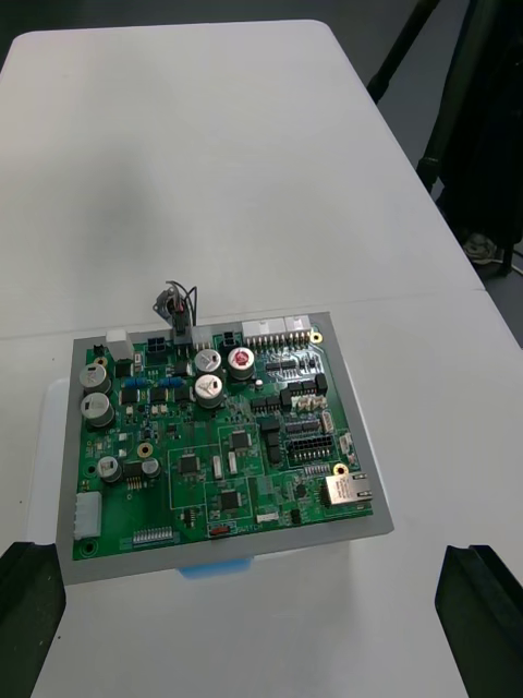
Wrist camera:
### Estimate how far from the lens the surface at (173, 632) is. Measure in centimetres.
34.2 cm

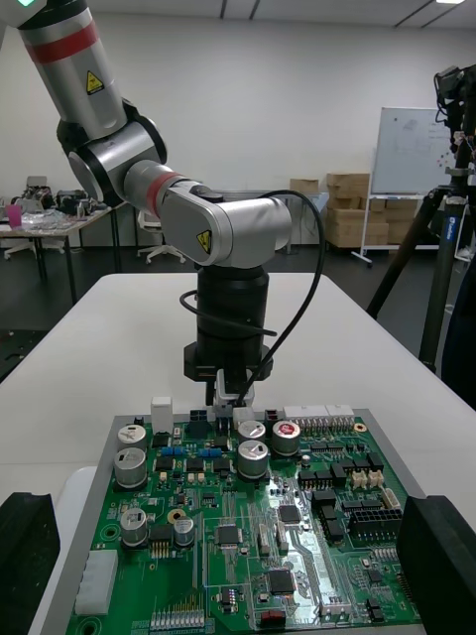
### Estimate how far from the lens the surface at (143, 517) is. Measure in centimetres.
18.9 cm

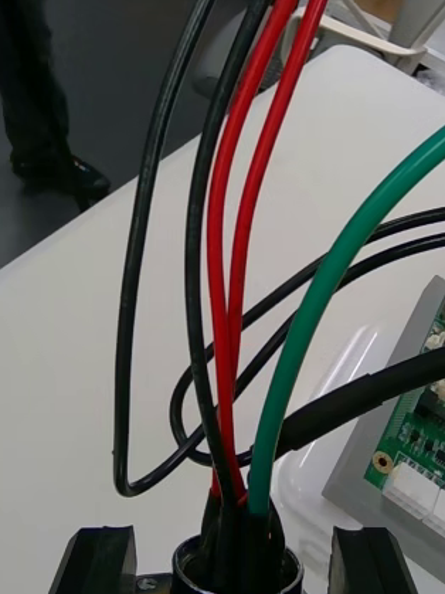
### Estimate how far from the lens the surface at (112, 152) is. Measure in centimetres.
171.4 cm

